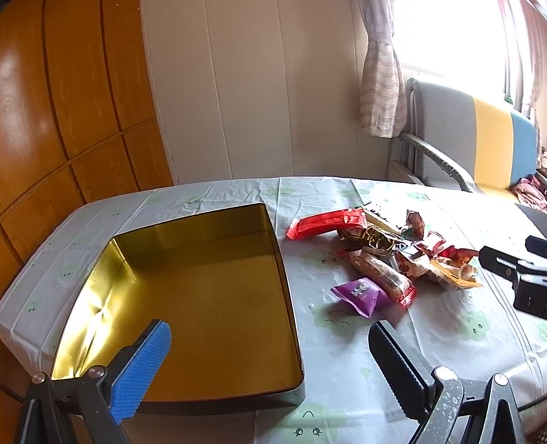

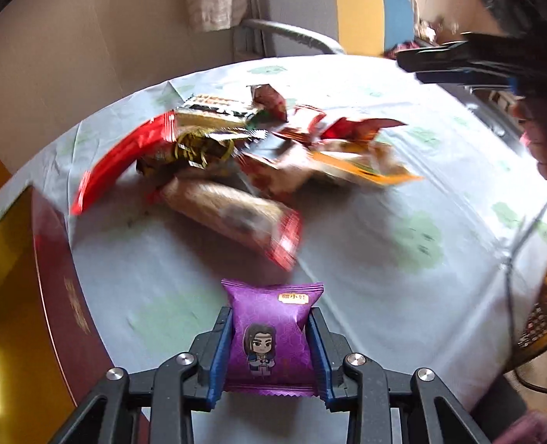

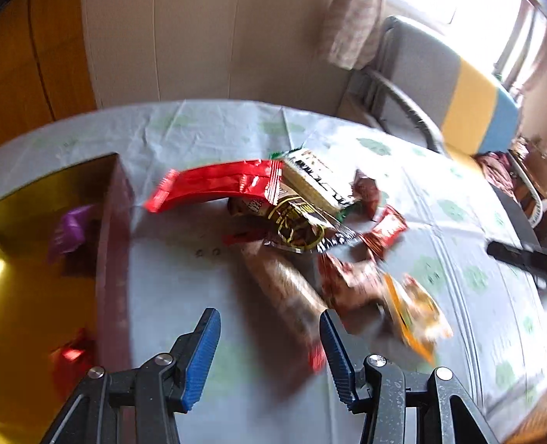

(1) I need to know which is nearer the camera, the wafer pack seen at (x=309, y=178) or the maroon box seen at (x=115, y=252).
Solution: That's the maroon box.
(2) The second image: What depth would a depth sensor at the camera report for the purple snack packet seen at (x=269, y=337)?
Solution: Maybe 9.4 cm.
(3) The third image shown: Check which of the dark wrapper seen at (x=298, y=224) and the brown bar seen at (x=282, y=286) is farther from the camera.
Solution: The dark wrapper, I'd say.
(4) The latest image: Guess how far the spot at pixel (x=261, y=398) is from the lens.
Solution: Estimated at 12.9 cm.
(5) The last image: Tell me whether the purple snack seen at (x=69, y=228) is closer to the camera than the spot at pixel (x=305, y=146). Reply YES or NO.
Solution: YES
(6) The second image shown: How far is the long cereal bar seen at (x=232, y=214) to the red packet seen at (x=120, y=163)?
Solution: Around 11.1 cm, point to point.
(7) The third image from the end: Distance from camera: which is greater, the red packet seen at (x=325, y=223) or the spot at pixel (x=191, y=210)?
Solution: That would be the spot at pixel (x=191, y=210).
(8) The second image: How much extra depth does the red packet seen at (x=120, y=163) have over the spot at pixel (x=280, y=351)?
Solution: Close to 7.1 cm.
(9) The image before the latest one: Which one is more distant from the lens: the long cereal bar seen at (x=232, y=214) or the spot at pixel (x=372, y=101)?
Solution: It's the spot at pixel (x=372, y=101).
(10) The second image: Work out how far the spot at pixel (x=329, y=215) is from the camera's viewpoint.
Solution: It's roughly 17.1 cm from the lens.
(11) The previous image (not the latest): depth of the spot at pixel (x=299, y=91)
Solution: Maybe 28.7 cm.
